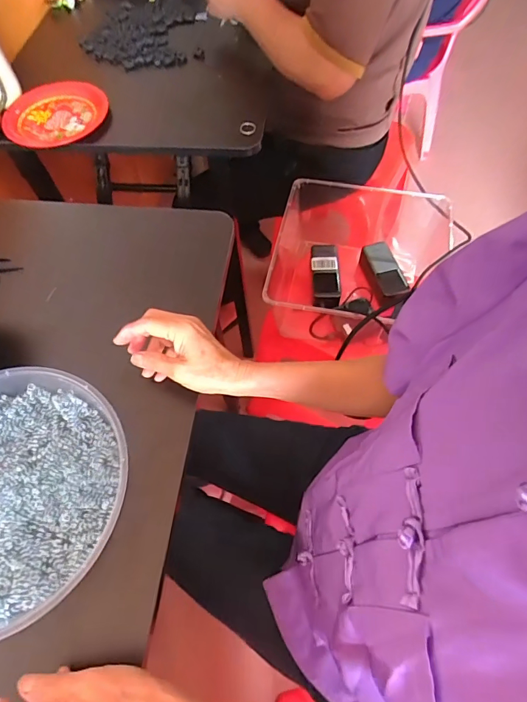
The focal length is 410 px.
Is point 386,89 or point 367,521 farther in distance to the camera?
point 386,89

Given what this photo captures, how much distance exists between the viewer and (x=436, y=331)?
34.2cm

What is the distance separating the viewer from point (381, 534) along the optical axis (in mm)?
293

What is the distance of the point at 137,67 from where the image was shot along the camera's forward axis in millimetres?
773

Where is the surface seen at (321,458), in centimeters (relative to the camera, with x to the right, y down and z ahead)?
(8.5, 15.7, 60.2)

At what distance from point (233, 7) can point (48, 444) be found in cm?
77.6

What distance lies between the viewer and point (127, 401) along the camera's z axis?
45.9 cm

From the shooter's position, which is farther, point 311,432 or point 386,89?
point 386,89

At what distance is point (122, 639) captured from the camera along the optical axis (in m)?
0.380

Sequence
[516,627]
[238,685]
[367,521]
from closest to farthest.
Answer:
[516,627], [367,521], [238,685]

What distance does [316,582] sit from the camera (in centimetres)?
41.4

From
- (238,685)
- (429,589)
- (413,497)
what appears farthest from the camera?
(238,685)

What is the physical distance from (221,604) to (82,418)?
284 mm

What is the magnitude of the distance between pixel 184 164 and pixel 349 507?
70.5cm

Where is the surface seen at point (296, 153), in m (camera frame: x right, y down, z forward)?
(0.070, -0.423, 0.885)

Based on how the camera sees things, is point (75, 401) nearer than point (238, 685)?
Yes

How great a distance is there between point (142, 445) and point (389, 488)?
24.6 centimetres

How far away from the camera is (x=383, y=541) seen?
28.8 cm

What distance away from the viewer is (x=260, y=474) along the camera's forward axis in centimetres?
60.6

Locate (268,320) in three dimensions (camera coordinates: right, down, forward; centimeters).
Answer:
(1.1, -6.8, 91.2)

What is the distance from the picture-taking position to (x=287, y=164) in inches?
35.50

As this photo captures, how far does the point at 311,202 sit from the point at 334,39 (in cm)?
30.5

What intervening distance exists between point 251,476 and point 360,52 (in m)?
0.734
